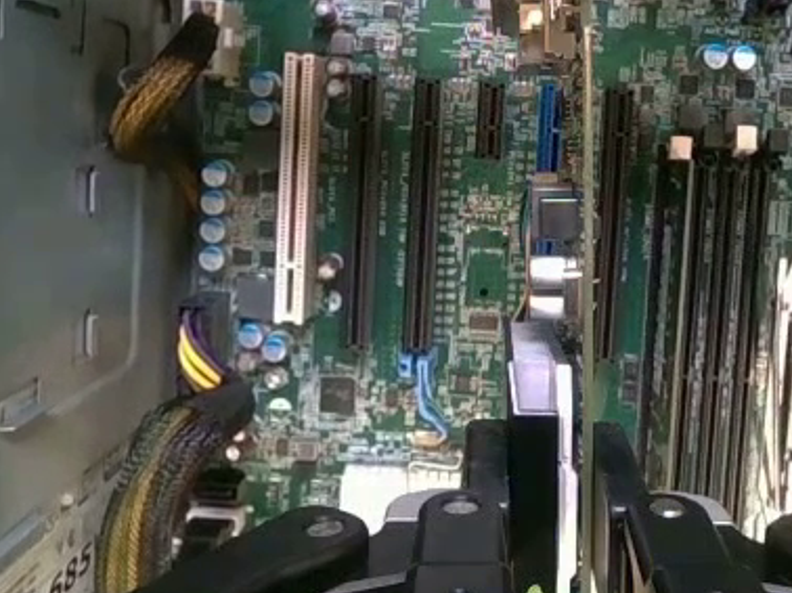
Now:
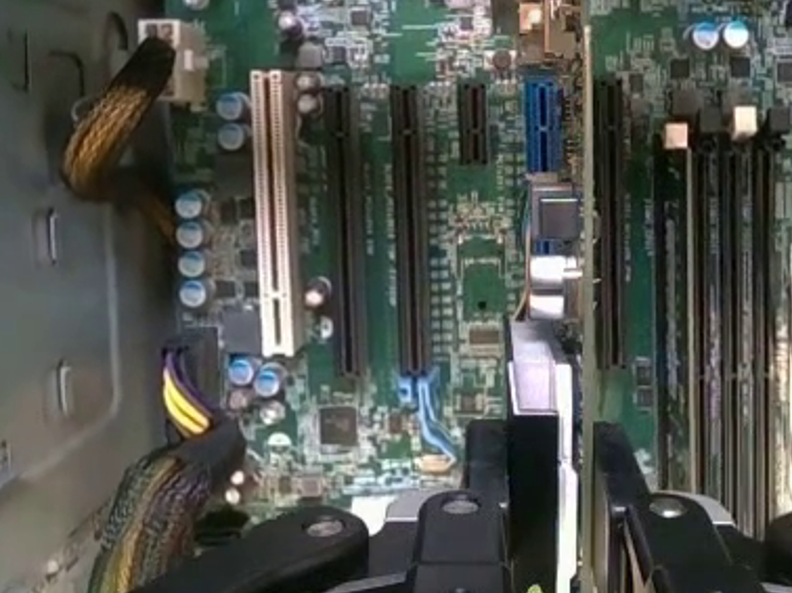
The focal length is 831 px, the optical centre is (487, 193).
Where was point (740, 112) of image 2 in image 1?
[742, 130]
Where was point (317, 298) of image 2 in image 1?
[329, 272]
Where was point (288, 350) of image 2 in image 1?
[297, 319]
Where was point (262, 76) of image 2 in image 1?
[296, 58]
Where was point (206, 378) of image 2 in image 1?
[218, 338]
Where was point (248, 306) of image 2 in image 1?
[261, 275]
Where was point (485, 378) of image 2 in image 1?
[480, 361]
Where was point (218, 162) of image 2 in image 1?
[246, 136]
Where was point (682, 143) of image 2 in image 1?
[685, 155]
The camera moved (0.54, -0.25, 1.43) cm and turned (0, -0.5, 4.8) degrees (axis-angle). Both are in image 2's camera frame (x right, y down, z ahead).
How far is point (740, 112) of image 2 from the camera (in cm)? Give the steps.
Same point in image 1: (742, 130)
Lens distortion: small
With the camera's turn undone = (742, 130) rotated by (0, 0.5, -4.8) degrees = (744, 108)
Shift in x = 744 - 740 = 4 px, too small to triangulate
Depth: about 23.9 cm
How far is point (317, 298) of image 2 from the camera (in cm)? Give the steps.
Same point in image 1: (329, 272)
Lens distortion: small
With the camera's turn undone = (329, 272) rotated by (0, 0.5, -4.8) degrees = (344, 284)
Shift in x = 344 - 317 = 27 px
Pixels from centre = 344 - 487 = -143 px
Depth = (focal length * move right - pixels from centre * move ahead) / shift = (831 * 0.54 - (-143) * 1.43) / 27 = (448.74 - (-204.49)) / 27 = 653.23 / 27 = 24.2 cm
